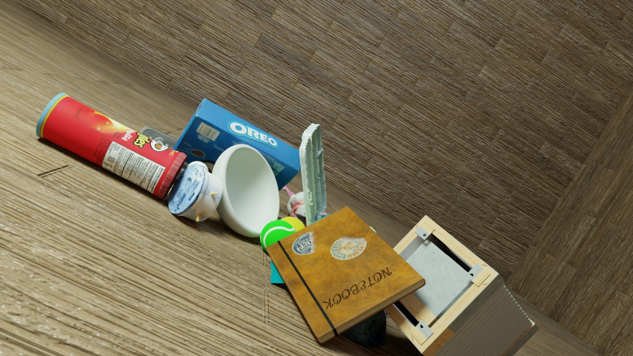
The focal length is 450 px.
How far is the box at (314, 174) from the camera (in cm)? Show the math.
Opposite edges: (308, 126), (316, 221)
Real size ≈ 19.9 cm
Apparent size = sqrt((316 - 308)^2 + (221 - 126)^2) = 95 px
Distance from the camera = focal length * real size / apparent size = 450 * 19.9 / 95 = 94.3 cm
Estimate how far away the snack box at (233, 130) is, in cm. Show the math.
Opposite edges: (187, 124), (290, 181)
Real size ≈ 25.2 cm
Apparent size = sqrt((290 - 187)^2 + (181 - 124)^2) = 118 px
Distance from the camera = focal length * real size / apparent size = 450 * 25.2 / 118 = 96.1 cm
